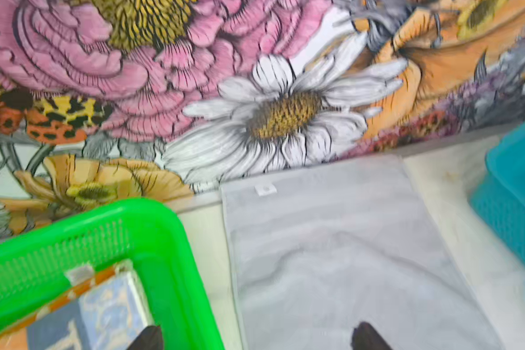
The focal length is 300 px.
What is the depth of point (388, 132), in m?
0.518
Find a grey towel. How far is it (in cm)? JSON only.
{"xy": [339, 256], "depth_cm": 45.0}
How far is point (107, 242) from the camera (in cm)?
38.5
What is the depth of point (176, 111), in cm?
34.3
